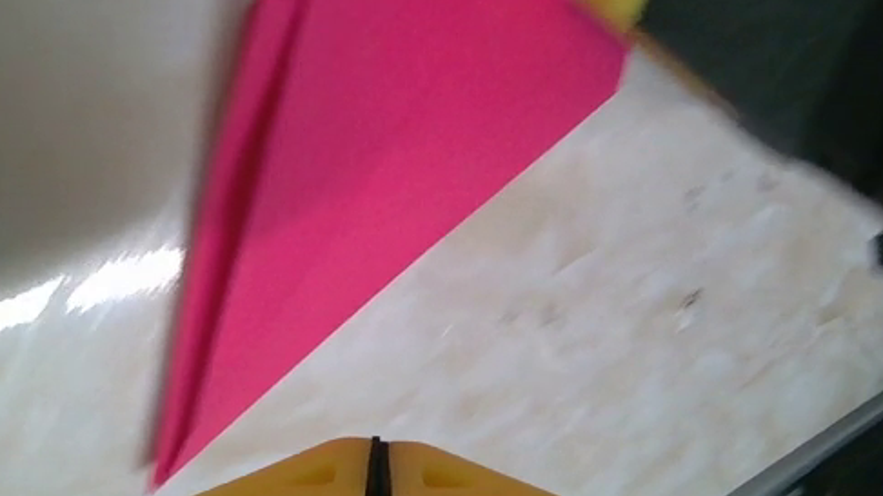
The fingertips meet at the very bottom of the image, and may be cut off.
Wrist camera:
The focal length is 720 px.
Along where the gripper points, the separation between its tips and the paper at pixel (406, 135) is 2.5 inches.
